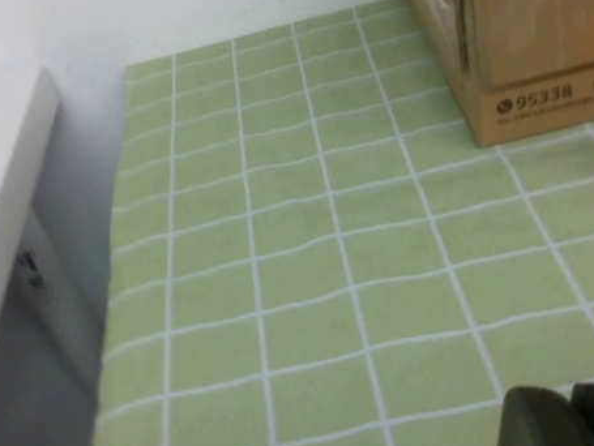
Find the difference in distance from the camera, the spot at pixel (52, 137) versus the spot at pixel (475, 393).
Close to 33.7 centimetres.
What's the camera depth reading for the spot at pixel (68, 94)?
It's about 64.7 centimetres away.
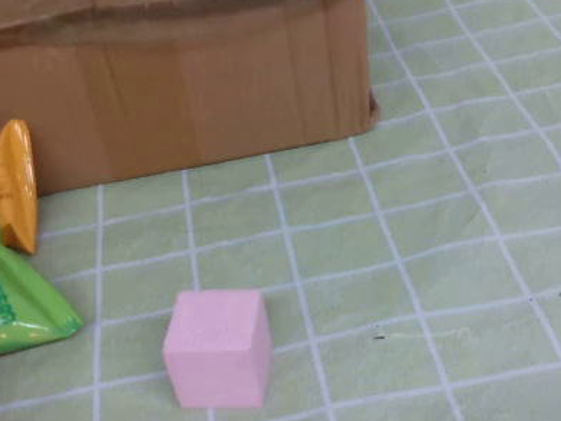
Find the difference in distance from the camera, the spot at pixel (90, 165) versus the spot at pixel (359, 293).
Close to 8.5 centimetres.
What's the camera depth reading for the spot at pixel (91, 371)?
It's about 39.3 centimetres away.
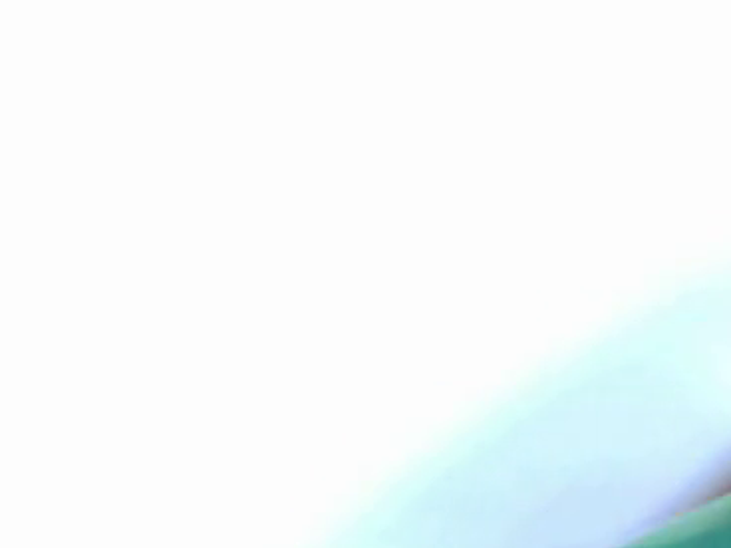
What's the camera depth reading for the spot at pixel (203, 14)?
It's about 31.9 centimetres away.
